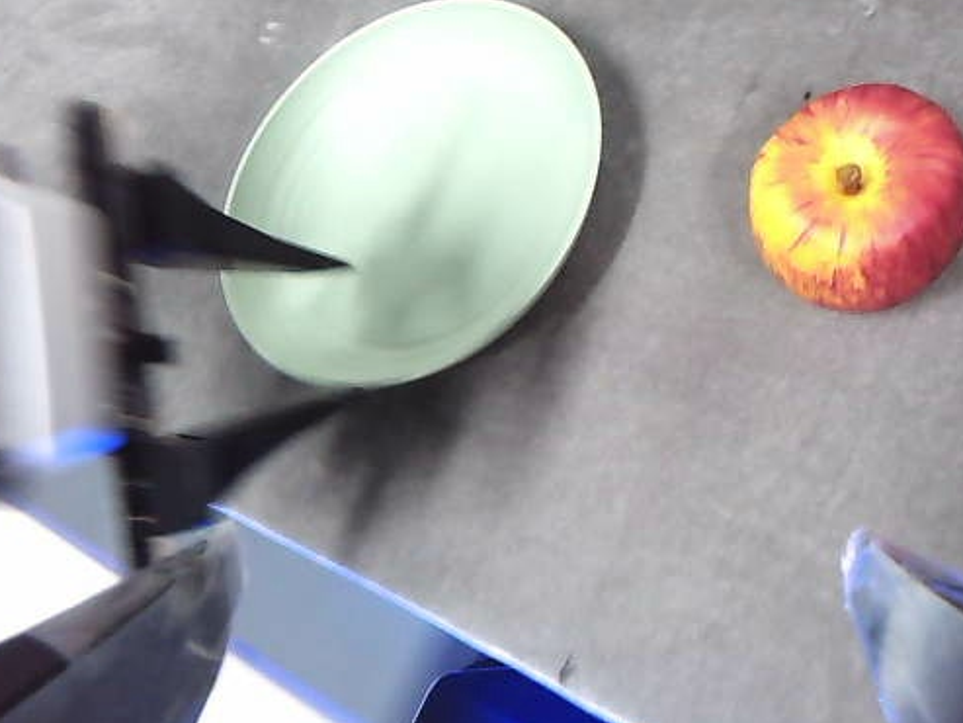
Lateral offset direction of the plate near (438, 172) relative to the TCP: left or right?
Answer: Looks like left.
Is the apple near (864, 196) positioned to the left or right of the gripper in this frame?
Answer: Right, that's it.
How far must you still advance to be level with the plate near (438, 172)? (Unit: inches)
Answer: The plate near (438, 172) is 12.8 in ahead.
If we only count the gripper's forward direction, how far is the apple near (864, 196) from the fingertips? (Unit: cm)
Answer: Around 16.4 cm to go.
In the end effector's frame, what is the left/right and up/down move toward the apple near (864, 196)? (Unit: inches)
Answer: Move the gripper 3.9 in to the right and 1.1 in up.
